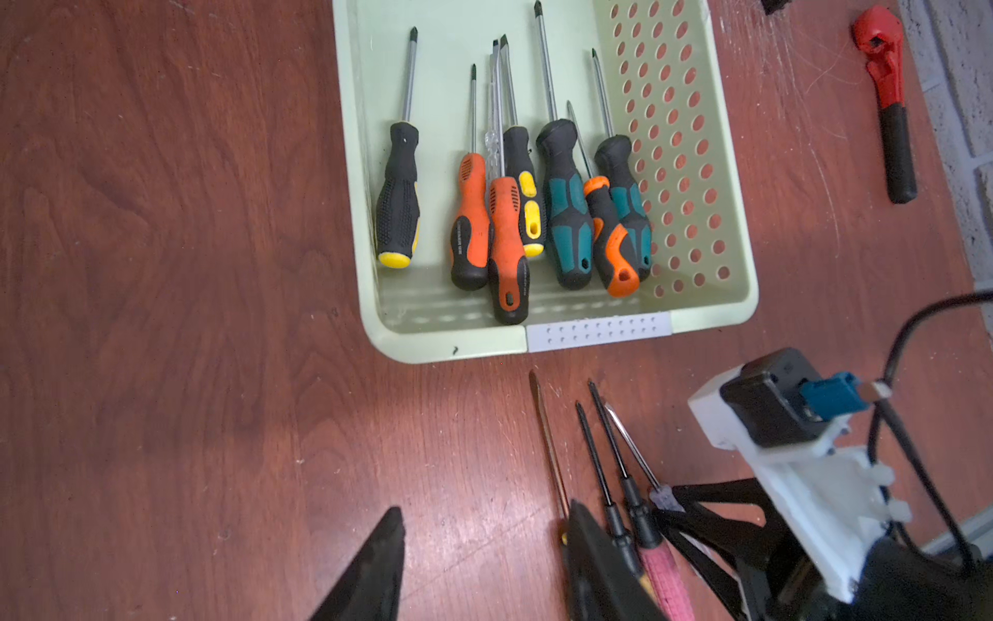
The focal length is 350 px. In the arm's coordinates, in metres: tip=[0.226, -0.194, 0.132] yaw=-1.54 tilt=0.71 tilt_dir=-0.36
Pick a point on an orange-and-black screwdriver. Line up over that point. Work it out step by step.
Orange-and-black screwdriver: at (470, 229)
Going straight down, the gripper lands at: (428, 441)
Error right in the image ≈ 0.019 m
Error up in the image ≈ 0.118 m
Image right, in the arm's axes = (cos(yaw), sin(yaw)) = (cos(-1.54), sin(-1.54)) = (0.031, -1.000)
Image up, in the arm's axes = (-sin(yaw), cos(yaw)) = (1.000, 0.031)
Move = error right * image right + error up * image up = 0.019 * (0.031, -1.000) + 0.118 * (1.000, 0.031) = (0.119, -0.015) m
Target = tip + move = (0.226, -0.194) + (0.119, -0.015) = (0.345, -0.209) m
Distance to move = sqrt(0.119^2 + (-0.015)^2) = 0.120 m
Lined up before the move (within 0.02 m)? 0.120 >= 0.02, so no
